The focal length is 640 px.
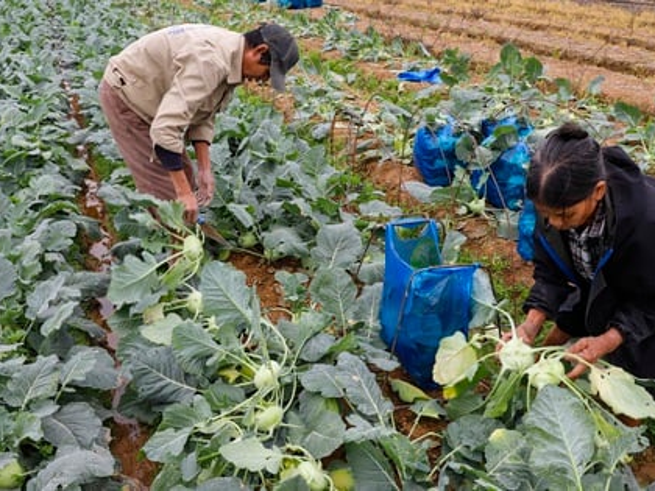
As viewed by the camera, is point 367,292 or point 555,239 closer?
point 555,239

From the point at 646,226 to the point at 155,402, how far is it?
196cm

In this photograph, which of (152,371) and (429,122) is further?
(429,122)

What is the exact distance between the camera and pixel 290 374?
8.37 feet

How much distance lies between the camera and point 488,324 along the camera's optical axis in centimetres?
299

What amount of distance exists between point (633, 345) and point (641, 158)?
290 cm

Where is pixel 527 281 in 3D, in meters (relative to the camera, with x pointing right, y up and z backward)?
(1.20, -0.21, -3.84)

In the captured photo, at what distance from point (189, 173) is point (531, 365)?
2.62 m

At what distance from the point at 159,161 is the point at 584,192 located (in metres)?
2.25

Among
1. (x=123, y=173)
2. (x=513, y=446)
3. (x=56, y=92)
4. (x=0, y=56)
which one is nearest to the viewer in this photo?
(x=513, y=446)

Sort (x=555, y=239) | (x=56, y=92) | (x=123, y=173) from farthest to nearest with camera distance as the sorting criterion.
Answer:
(x=56, y=92) → (x=123, y=173) → (x=555, y=239)

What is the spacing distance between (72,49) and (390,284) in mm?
7720

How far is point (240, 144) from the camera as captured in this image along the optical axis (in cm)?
469

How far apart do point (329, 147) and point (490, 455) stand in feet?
13.1

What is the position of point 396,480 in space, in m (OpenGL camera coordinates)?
(0.25, -0.84, -2.26)

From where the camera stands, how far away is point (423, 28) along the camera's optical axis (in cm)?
1355

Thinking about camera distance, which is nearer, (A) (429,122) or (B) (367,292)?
(B) (367,292)

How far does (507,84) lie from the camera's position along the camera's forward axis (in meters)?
6.28

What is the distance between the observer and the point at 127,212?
3.87 m

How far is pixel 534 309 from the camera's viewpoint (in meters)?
2.66

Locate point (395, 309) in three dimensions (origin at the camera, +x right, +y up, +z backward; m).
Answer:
(0.29, -0.27, -2.72)

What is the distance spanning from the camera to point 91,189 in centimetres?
526

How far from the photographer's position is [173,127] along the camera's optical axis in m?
3.15
